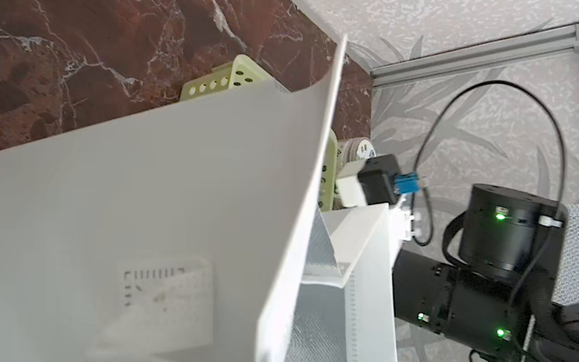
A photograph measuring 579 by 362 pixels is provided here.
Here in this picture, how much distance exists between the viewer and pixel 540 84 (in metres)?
0.775

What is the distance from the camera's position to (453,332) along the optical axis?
1.200 feet

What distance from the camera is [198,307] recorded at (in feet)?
0.392

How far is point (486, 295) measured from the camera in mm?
356

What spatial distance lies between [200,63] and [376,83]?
0.537m

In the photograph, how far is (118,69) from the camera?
38.7 cm

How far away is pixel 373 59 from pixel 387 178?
1.908ft

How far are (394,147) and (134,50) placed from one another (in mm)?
622

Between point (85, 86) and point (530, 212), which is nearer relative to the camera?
point (530, 212)

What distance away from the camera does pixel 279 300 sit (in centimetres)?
9.3

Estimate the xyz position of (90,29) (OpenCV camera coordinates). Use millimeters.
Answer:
(-178, -126, 365)

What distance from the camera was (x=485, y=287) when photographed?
35.8 cm

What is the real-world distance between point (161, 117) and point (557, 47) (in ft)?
2.646

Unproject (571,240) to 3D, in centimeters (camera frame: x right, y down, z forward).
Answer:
(40.5, 7.9, 66.1)

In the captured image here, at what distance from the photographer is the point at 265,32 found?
58.4 cm

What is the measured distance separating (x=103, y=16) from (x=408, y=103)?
670 millimetres

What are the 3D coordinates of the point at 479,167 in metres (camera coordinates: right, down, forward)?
(0.340, -0.025, 0.810)

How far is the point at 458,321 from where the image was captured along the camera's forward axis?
36.2cm

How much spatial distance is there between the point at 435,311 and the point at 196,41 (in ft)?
1.148
